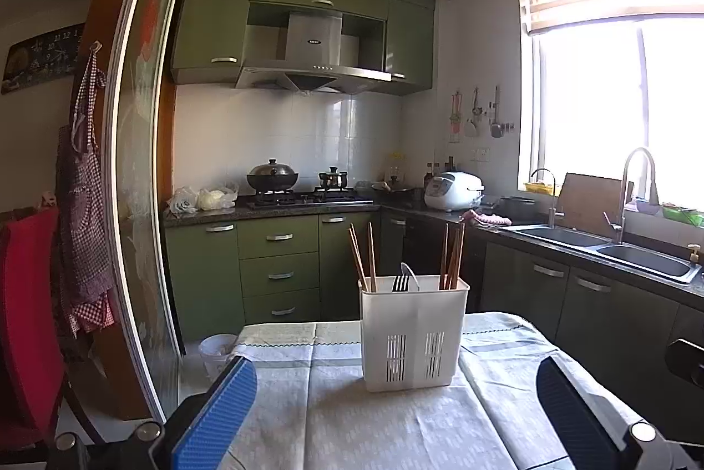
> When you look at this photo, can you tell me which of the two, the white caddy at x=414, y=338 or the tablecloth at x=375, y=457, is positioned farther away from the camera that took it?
the white caddy
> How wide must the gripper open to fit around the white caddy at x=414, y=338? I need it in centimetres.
~13.7 cm
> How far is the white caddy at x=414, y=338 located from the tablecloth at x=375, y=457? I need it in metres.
~0.168 m
